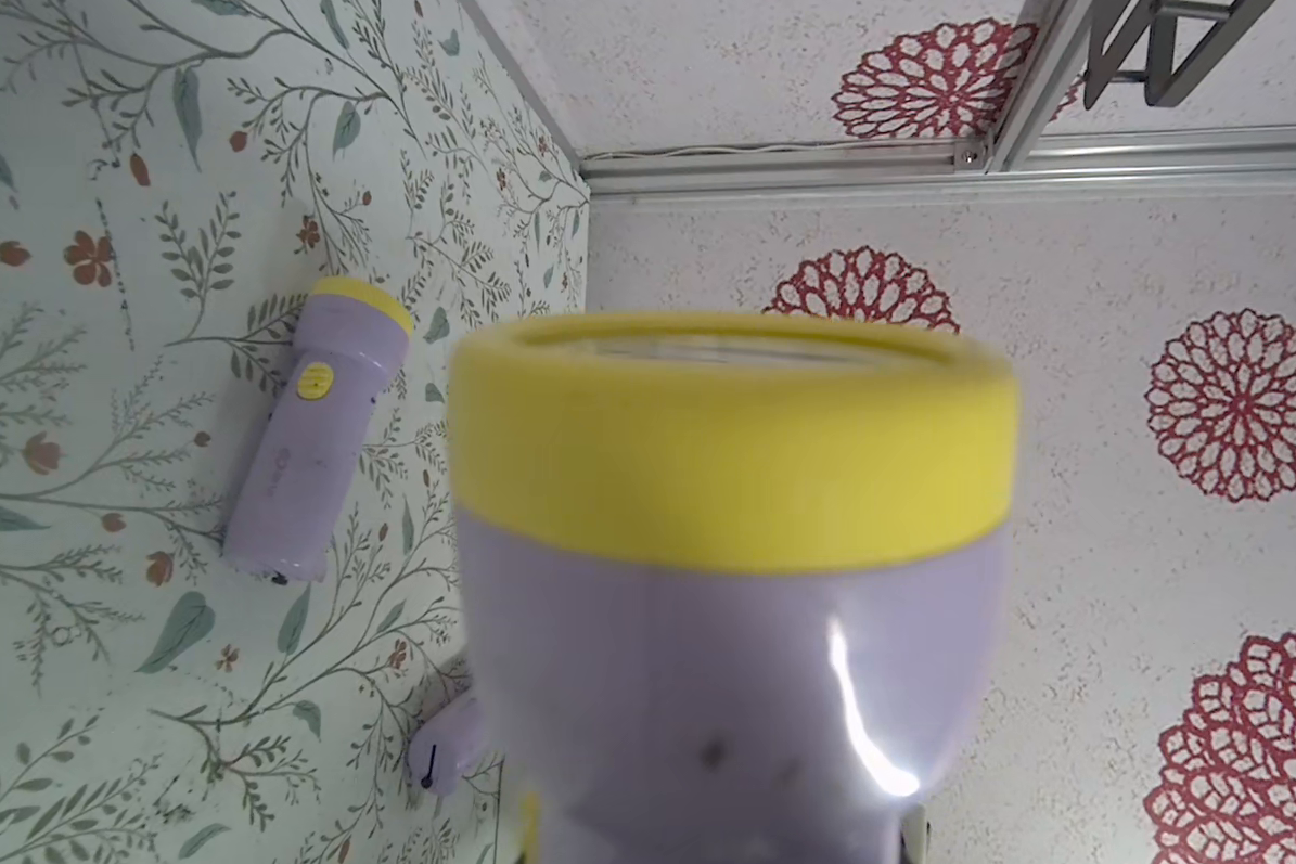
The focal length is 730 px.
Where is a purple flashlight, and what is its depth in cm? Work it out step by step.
Pixel: (354, 332)
Edge pixels: (269, 577), (370, 284)
Apparent span = sqrt((370 - 269)^2 + (577 - 284)^2) = 310 px
True span: about 11.9 cm
Distance = focal length * true span / apparent span = 730 * 11.9 / 310 = 28.0 cm
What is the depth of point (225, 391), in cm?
27.9
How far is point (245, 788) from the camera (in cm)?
29.5
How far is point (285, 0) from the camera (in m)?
0.302
